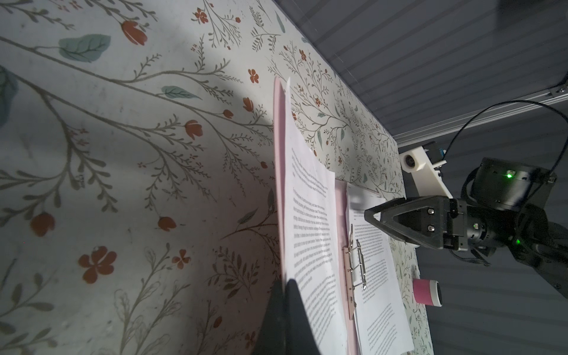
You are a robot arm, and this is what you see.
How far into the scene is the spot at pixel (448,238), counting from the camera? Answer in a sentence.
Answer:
The spot at pixel (448,238) has a depth from the camera of 26.9 centimetres.
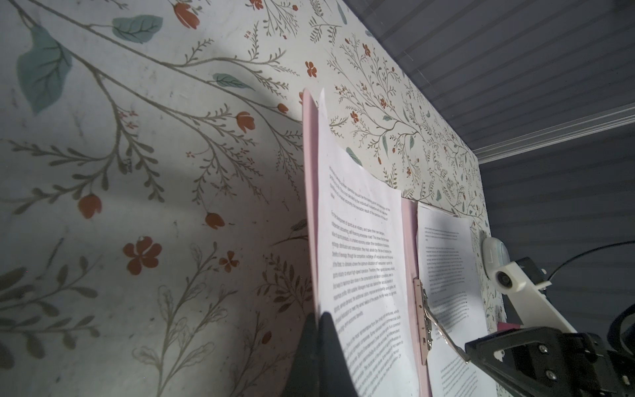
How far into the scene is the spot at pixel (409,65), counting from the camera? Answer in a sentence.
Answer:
The spot at pixel (409,65) has a depth from the camera of 46.2 centimetres.
